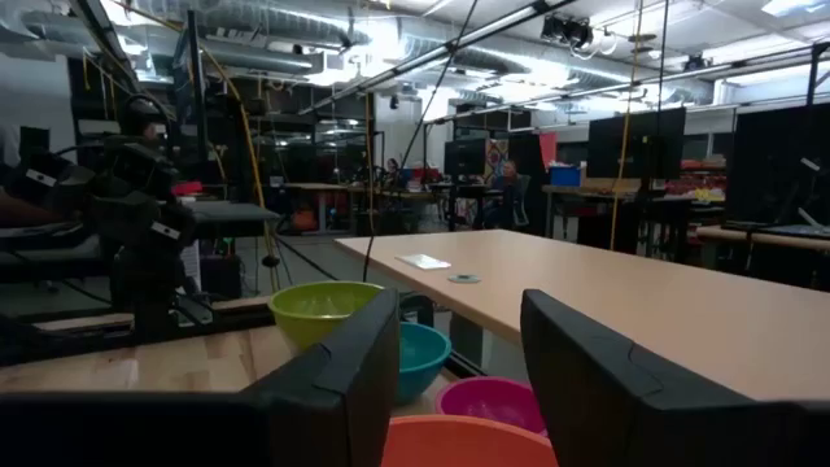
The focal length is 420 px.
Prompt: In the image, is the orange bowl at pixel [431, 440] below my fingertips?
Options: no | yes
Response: yes

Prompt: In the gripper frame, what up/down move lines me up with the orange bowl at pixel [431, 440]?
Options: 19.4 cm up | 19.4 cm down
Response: 19.4 cm down

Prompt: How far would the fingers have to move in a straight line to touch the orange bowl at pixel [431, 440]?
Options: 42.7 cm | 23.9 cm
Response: 23.9 cm

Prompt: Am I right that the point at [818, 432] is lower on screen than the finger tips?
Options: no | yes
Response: yes

